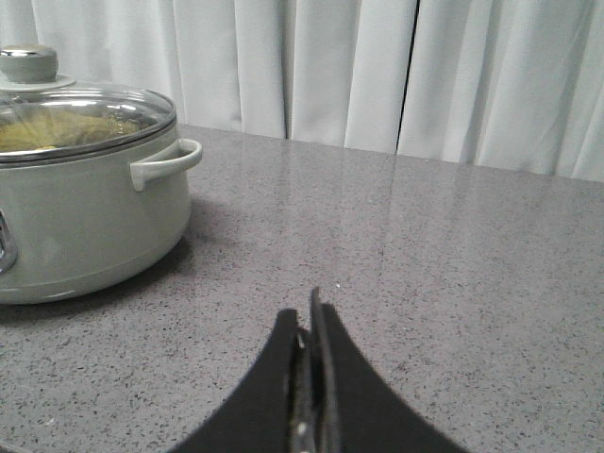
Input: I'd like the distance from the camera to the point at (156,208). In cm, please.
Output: 40.9 cm
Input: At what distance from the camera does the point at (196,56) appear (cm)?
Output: 84.0 cm
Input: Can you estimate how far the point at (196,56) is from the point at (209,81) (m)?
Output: 0.048 m
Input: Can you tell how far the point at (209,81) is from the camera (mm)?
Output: 854 mm
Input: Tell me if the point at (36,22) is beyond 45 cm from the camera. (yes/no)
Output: Yes
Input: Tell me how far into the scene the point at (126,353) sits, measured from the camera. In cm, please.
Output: 35.5 cm
